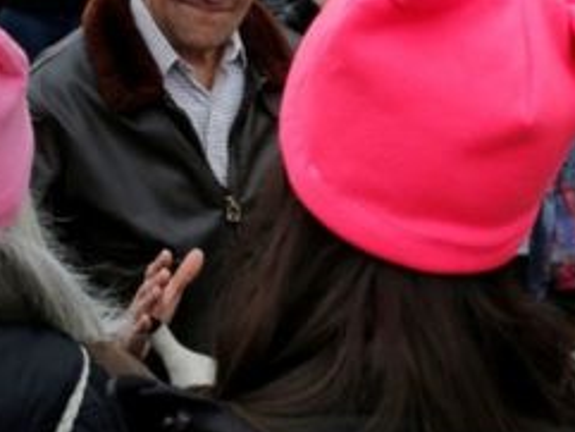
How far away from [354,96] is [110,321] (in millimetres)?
1166

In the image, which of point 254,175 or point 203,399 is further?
point 254,175

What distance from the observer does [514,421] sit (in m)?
1.35

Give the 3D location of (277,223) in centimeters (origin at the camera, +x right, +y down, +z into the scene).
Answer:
(-1, 1, 144)

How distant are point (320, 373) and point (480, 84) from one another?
1.23 ft

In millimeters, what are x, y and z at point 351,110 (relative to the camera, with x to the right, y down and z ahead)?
(74, -122, 1327)

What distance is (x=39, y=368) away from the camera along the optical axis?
5.28ft

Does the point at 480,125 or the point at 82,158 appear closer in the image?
the point at 480,125

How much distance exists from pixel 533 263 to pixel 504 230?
2.70 meters

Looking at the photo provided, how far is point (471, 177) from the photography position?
131 centimetres

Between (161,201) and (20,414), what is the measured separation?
1134mm

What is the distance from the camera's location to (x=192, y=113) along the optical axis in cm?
282

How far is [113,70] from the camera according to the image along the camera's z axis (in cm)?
267

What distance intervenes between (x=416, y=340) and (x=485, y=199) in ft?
0.59

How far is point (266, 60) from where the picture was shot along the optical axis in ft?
9.61

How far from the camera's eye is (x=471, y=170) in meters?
1.31

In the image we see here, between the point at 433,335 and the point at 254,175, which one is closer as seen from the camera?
the point at 433,335

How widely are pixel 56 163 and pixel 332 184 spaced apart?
1.39m

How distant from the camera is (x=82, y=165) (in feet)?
8.58

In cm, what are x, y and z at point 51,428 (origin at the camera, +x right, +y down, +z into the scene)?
(-30, 28, 159)

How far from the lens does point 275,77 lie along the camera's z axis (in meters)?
2.92
